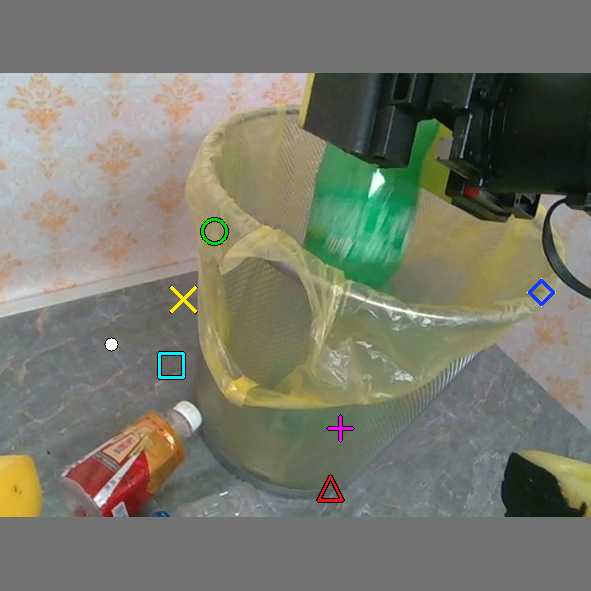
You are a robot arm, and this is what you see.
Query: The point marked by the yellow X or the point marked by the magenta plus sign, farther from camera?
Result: The point marked by the yellow X, it's more distant.
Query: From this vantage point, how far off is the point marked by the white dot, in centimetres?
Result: Its depth is about 52.4cm.
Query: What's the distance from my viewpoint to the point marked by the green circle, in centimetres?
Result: The camera is 27.1cm from the point marked by the green circle.
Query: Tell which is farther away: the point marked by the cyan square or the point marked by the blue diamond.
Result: The point marked by the cyan square, I'd say.
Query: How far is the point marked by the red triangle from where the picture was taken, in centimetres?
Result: Depth: 46.3cm.
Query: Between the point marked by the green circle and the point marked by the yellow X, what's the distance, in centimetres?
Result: Straight line: 35.2cm.
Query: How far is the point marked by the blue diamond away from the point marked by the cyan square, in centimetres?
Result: Roughly 37.9cm in a straight line.
